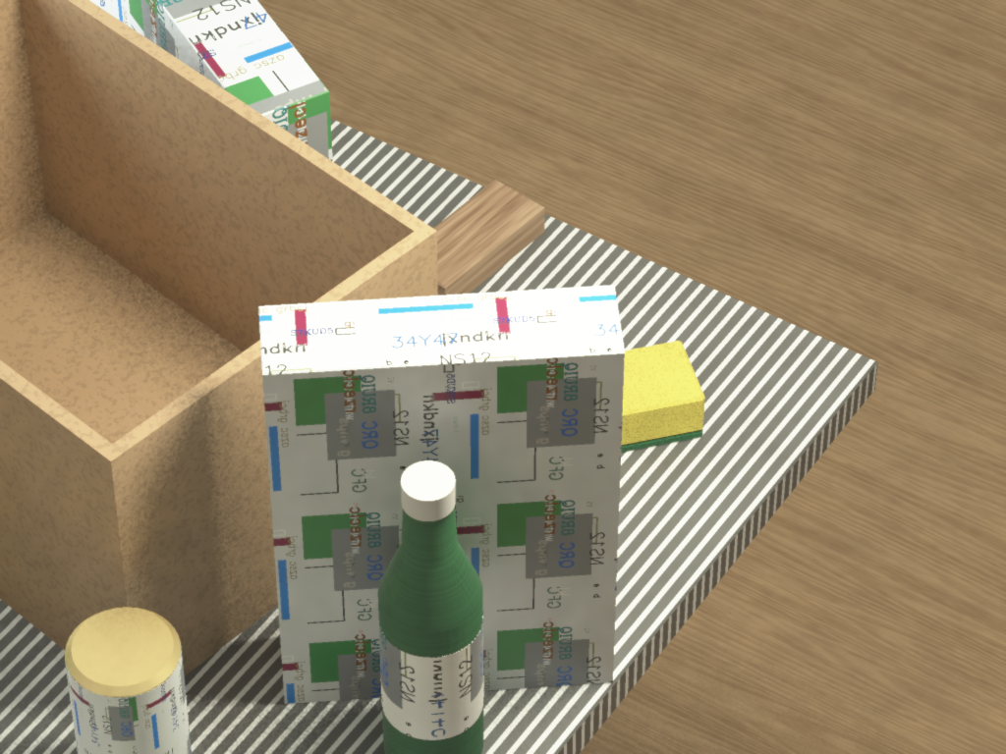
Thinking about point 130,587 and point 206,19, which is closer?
point 130,587

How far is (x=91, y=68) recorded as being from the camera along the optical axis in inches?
90.42

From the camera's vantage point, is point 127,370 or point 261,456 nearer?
point 261,456

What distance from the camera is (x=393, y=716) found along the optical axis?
2.08 meters

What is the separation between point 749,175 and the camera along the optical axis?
3760mm

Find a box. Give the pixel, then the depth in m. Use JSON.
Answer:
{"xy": [503, 446], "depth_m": 2.004}

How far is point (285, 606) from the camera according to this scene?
208.6 centimetres

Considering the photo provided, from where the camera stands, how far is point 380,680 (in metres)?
2.14

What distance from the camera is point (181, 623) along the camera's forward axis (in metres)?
2.13

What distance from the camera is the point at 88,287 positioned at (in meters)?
2.40

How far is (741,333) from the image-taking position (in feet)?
7.79

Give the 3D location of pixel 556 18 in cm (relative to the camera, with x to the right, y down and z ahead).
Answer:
(5.9, -39.7, 394.0)

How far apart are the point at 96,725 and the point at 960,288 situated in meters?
1.78

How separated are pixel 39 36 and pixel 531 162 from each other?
4.881 ft

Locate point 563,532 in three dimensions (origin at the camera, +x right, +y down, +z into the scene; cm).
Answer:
(3.5, 9.0, 206.0)

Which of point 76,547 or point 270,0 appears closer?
point 76,547

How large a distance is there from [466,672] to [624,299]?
16.70 inches

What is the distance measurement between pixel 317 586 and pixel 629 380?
1.016 ft

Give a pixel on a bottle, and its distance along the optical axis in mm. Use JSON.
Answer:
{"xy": [430, 626], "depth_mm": 2009}
